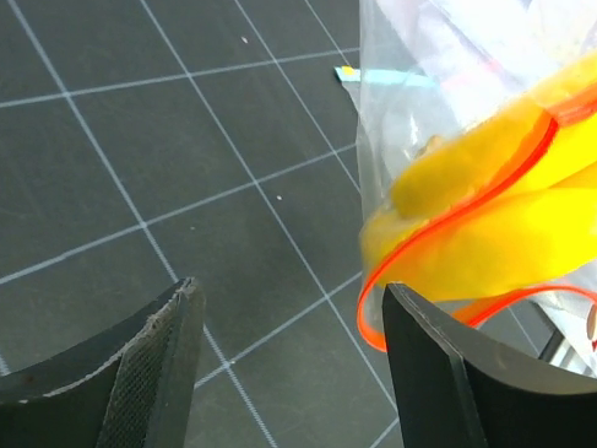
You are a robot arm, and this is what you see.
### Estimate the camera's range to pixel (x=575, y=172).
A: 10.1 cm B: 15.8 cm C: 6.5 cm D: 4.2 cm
B

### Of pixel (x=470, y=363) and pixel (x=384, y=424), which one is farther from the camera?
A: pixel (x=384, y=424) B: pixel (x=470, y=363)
A

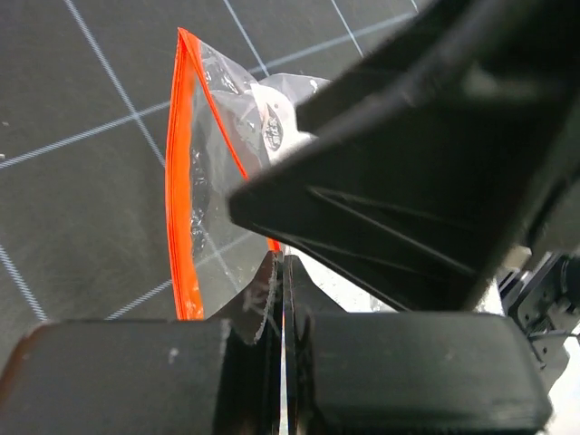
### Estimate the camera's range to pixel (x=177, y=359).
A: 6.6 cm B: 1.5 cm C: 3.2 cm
C

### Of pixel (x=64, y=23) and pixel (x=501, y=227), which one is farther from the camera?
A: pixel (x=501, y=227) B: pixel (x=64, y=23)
B

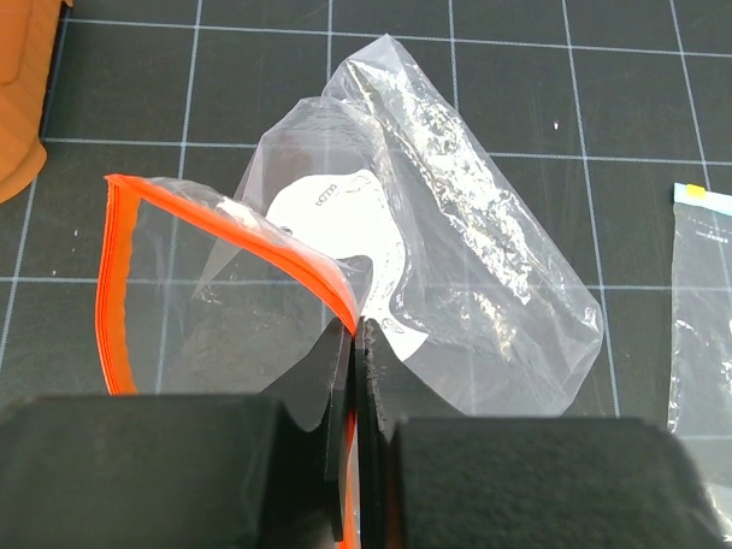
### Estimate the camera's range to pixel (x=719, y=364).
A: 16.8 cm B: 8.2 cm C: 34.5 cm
C

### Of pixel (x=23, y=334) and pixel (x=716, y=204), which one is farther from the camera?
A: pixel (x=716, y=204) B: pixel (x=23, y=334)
A

